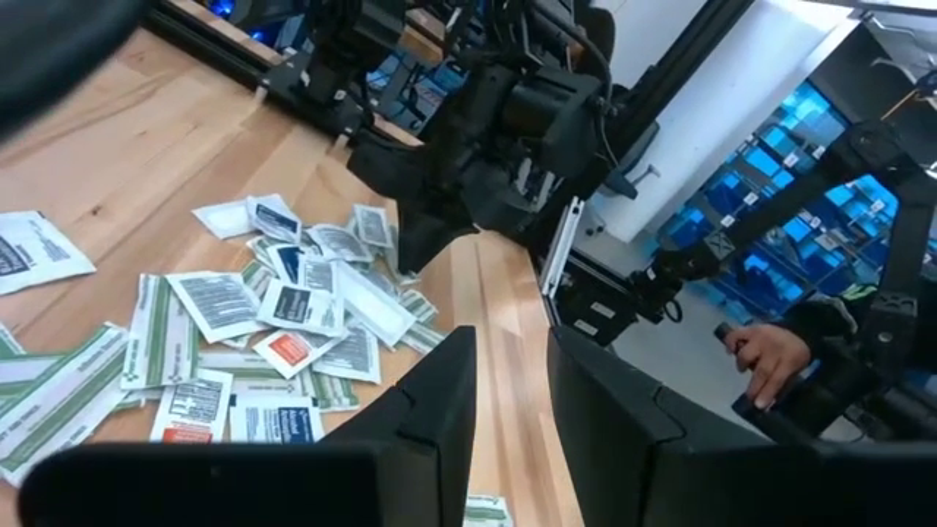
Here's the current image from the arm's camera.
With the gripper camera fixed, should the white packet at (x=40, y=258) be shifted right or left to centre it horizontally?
right
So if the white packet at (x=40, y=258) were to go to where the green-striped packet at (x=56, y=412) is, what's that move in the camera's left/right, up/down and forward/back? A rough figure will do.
2 in to the right, 3 in down, 2 in back
